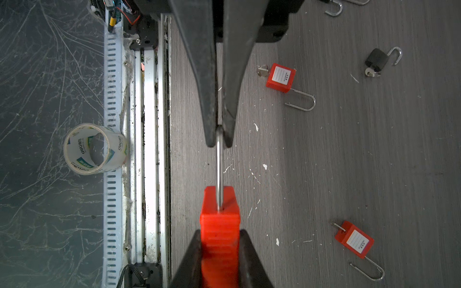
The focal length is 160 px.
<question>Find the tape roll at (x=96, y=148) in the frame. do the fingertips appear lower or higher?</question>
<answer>In the frame, the fingertips appear lower than the tape roll at (x=96, y=148).</answer>
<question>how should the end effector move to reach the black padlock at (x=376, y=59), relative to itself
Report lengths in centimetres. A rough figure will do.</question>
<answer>Roughly 30cm to the right, 9cm up and 28cm forward.</answer>
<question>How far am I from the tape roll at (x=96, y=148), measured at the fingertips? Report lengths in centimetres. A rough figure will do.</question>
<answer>I estimate 35cm.</answer>
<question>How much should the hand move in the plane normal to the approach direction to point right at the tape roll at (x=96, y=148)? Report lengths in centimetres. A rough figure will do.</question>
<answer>The sideways and vertical offset from the gripper's axis to the tape roll at (x=96, y=148) is 25cm to the left and 7cm down.</answer>
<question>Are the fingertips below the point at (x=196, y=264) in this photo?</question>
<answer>No.</answer>
